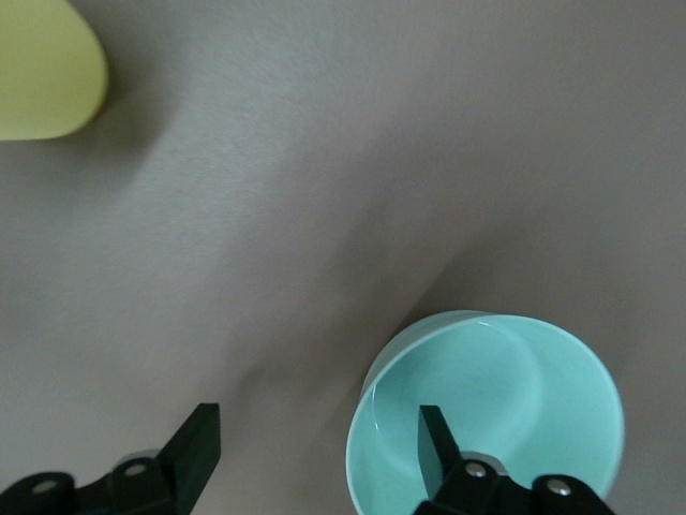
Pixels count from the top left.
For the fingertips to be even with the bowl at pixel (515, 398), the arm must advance 42 mm.
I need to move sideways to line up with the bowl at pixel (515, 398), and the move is 95 mm right.
